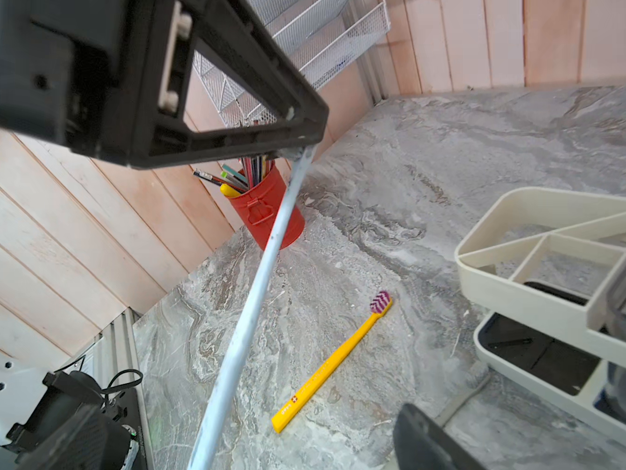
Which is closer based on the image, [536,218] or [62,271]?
[536,218]

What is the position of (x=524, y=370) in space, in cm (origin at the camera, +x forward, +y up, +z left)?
(26.9, -9.6, -15.4)

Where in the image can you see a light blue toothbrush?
(247, 319)

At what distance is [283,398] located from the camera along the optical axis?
0.338 metres

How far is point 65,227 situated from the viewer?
0.489 meters

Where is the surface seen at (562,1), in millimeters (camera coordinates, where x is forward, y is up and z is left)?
(502, 288, -322)

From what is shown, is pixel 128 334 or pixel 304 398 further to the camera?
pixel 128 334

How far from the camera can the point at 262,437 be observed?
31.6cm

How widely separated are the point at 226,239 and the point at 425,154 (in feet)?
1.344

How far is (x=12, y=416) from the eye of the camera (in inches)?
8.90

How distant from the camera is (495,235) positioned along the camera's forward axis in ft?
0.817

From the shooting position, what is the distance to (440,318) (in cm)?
33.9

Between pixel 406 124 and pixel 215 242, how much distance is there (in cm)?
43.7

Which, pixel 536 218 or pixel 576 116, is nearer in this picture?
pixel 536 218

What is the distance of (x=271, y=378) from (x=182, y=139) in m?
0.321

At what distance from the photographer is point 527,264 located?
0.735 feet

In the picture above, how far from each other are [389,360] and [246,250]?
327mm

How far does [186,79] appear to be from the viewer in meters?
0.094
